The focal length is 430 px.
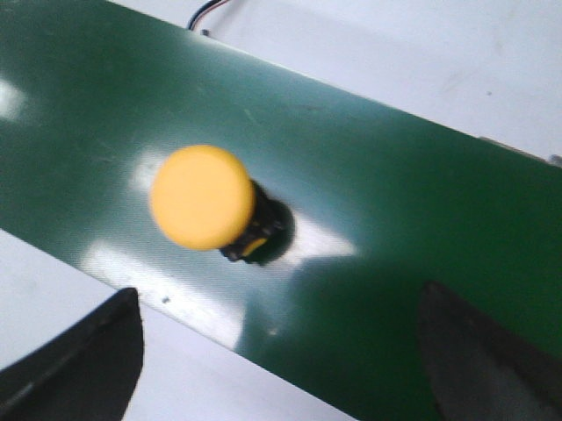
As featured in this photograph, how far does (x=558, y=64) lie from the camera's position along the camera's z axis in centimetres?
28.7

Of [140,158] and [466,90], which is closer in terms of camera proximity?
[140,158]

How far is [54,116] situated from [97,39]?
0.167 feet

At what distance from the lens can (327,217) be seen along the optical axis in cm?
22.1

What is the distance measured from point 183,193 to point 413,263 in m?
0.119

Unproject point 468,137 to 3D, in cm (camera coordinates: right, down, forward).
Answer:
(9.5, -3.2, 21.7)

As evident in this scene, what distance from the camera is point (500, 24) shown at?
0.973ft

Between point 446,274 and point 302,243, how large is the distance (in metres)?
0.071

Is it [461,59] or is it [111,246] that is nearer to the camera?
[111,246]

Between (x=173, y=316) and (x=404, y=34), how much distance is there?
0.239 m

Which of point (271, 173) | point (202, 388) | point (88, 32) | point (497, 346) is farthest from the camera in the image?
point (202, 388)

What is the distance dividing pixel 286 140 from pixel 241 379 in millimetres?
158

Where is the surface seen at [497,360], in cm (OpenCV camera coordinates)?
(3.9, 2.8, 7.8)

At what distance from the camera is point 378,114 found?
22.5cm

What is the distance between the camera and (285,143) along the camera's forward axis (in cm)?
22.9

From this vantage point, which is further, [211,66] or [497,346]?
[211,66]

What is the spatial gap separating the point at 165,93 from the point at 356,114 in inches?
4.16

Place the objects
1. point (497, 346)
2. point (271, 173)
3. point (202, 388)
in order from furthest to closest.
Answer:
point (202, 388)
point (271, 173)
point (497, 346)

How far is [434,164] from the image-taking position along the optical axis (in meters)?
0.218

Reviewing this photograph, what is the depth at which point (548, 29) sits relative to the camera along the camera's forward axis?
0.292 m

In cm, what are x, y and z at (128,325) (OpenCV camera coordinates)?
(-3.5, 2.9, 10.1)

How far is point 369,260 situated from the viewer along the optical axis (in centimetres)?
21.5

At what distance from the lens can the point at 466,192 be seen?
0.702 ft
